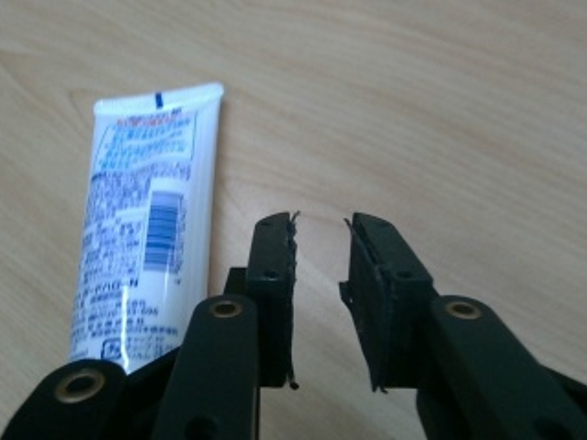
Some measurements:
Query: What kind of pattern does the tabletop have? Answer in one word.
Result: Woodgrain
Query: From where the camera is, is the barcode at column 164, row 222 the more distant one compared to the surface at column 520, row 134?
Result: No
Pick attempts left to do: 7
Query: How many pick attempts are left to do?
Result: 7 pick attempts
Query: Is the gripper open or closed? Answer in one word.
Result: Open
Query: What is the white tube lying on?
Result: The white tube is lying on a wooden-looking surface.
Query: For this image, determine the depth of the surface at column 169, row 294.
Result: 5.0 inches
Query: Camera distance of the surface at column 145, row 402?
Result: 2.4 inches
